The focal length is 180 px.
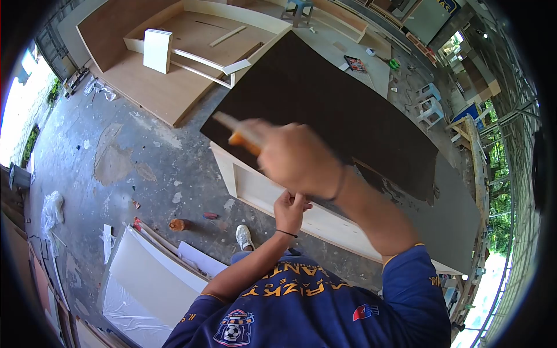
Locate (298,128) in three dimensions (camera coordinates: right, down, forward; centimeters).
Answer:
(3.1, -5.2, 21.3)

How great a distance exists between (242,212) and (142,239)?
0.86m

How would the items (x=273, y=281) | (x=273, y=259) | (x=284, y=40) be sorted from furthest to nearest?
(x=284, y=40) > (x=273, y=259) > (x=273, y=281)

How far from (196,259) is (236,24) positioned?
8.917 feet

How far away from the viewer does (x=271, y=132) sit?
0.667 feet

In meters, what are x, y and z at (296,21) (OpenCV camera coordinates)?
(0.353, -2.341, 2.036)

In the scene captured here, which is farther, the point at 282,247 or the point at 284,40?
the point at 284,40

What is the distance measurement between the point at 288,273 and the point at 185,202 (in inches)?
47.66

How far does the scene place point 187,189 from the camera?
4.341 feet

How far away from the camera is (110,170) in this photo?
119.4 centimetres

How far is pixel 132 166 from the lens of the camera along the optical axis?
1245mm

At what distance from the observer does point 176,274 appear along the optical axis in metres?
0.99

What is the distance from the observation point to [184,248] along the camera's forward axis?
45.98 inches

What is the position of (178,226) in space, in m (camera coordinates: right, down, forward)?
(-0.611, 0.349, 0.996)

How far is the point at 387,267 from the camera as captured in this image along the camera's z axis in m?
0.23

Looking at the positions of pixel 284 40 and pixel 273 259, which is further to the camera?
pixel 284 40

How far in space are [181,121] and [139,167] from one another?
57.1cm

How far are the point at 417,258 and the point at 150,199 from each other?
163.4 cm

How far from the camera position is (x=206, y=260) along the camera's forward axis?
1.17 metres

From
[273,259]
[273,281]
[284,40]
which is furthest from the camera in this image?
[284,40]

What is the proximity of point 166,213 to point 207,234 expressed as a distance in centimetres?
38.1

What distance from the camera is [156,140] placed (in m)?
1.35
